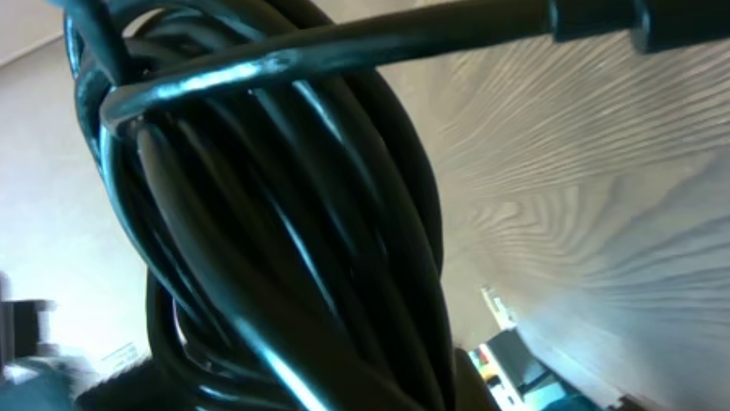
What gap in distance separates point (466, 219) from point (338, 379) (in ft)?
2.05

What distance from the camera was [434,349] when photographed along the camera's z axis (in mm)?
83

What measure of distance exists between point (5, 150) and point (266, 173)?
960 mm

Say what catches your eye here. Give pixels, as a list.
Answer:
- cables [276,216]

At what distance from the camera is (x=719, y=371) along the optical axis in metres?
0.25

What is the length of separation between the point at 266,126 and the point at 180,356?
73mm

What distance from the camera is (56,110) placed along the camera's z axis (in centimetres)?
87.1

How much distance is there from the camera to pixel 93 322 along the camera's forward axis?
2.964ft

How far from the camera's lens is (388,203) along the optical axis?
0.08m

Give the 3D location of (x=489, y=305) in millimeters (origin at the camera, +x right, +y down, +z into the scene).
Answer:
(212, 168, 883)

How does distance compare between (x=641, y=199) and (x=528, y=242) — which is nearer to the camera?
(x=641, y=199)

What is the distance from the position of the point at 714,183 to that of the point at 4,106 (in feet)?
3.23

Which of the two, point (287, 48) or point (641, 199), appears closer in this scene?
point (287, 48)

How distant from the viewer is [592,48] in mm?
196

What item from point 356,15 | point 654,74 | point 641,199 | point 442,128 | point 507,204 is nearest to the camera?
point 654,74

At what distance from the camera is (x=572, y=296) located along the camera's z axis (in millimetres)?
420

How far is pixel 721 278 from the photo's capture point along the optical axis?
0.20 meters

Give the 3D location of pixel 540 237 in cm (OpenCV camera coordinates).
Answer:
(14.1, 2.5, 41.3)
